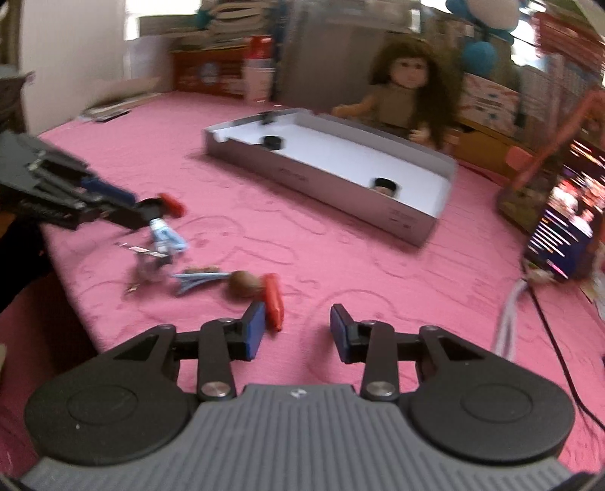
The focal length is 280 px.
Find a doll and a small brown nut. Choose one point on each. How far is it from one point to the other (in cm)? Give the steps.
Doll: at (408, 101), depth ≈ 43.8 cm
Small brown nut: at (244, 285), depth ≈ 17.8 cm
Difference across the image ≈ 36.5 cm
Depth difference = 43.8 - 17.8 = 26.0 cm
Straight-line distance = √(difference across the image² + depth difference²) = √(36.5² + 26.0²) = 44.8 cm
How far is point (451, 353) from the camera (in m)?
0.074
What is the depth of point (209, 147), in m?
0.347
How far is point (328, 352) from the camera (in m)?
0.159
